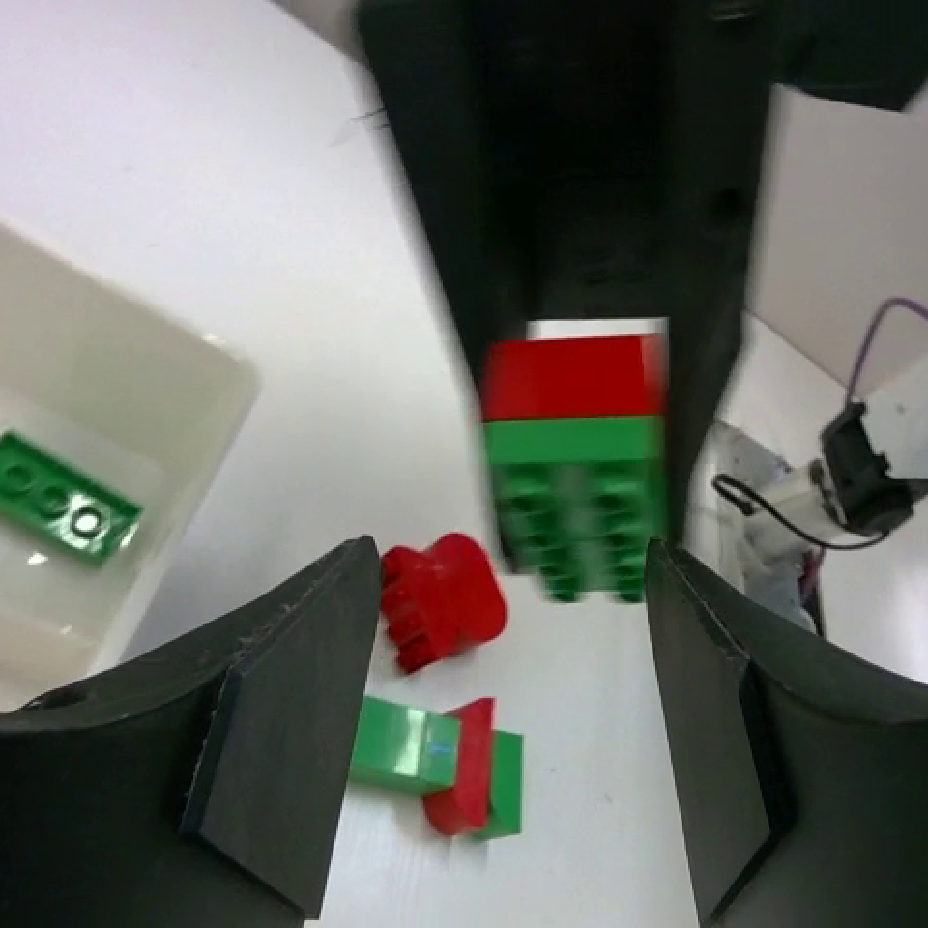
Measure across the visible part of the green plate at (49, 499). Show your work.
True size: about 3.2 cm
Opposite edges: (31, 532), (69, 467)
Size in pixels = sqrt((69 - 31)^2 + (532 - 467)^2) = 75 px
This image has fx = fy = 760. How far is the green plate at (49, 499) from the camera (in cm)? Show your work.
Distance = focal length * true size / size in pixels = 760 * 3.2 / 75 = 32.4 cm
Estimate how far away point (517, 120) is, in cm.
16.4
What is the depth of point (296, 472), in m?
0.416
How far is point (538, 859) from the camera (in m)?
0.401
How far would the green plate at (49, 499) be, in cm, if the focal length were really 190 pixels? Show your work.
Distance = focal length * true size / size in pixels = 190 * 3.2 / 75 = 8.1 cm
